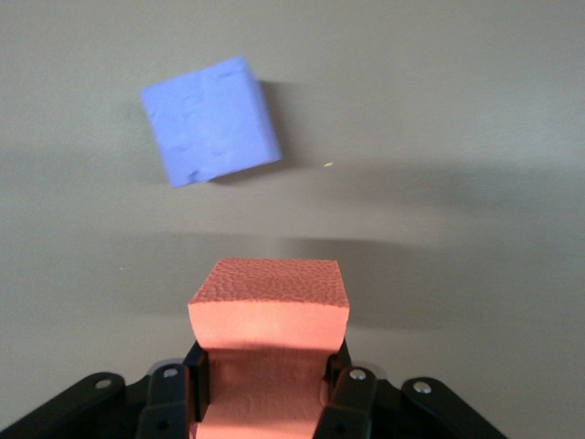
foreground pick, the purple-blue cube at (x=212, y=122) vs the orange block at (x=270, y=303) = The orange block
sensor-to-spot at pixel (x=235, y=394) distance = 5.4 inches
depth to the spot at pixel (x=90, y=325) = 11.5 inches
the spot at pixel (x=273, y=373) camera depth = 5.4 inches
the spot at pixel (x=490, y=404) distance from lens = 11.3 inches
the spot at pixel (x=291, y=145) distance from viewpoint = 10.1 inches
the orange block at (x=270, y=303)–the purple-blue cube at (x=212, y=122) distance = 4.4 inches
